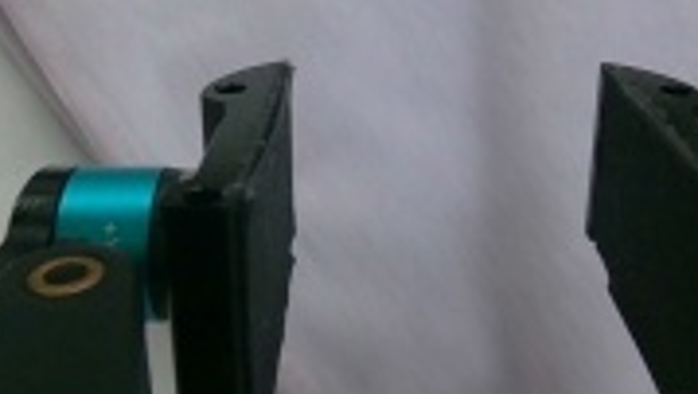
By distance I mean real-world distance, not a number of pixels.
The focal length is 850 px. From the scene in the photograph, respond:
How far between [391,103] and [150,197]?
0.10 meters

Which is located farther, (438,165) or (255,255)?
(438,165)

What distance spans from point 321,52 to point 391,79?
16 millimetres

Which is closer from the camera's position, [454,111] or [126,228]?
[126,228]

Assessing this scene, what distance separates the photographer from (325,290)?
14.8cm

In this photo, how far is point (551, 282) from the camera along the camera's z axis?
0.514ft

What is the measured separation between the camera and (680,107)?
0.09m

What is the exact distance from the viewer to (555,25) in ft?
0.65

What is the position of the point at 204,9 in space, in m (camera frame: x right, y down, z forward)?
(-0.031, -0.041, 0.180)

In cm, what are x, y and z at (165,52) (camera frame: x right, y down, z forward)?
(-3.7, -3.0, 17.1)

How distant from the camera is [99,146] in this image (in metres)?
0.16

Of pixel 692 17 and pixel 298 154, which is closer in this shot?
pixel 298 154

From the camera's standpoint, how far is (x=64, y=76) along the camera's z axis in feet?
0.54

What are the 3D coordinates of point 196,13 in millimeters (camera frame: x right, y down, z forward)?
(-33, -39, 179)

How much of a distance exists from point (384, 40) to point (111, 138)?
63mm

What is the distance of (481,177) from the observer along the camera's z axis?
16.7 cm

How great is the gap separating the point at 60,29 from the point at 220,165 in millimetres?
106

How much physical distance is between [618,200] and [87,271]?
0.194 feet

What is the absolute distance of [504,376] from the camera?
0.475 ft

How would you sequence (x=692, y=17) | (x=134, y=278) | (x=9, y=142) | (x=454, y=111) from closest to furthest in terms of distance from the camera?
(x=134, y=278) → (x=9, y=142) → (x=454, y=111) → (x=692, y=17)

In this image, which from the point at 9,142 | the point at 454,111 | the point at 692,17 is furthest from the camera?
the point at 692,17

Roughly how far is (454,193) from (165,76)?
0.06 meters

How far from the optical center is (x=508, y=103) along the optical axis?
0.18 meters
